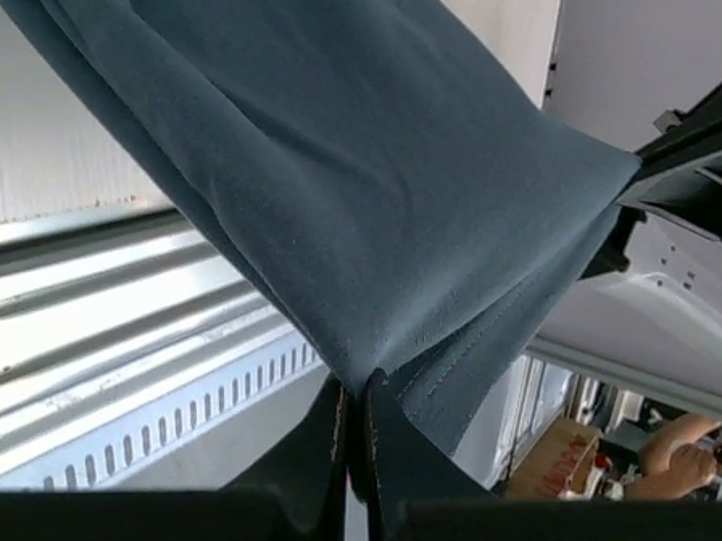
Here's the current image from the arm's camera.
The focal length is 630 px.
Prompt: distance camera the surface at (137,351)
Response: 30.6 cm.

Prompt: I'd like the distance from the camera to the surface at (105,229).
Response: 28.1 cm.

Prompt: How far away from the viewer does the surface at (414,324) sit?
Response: 14.9 cm.

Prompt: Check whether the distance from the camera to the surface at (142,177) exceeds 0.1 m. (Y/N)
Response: Y.

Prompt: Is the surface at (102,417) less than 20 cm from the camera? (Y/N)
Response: N.

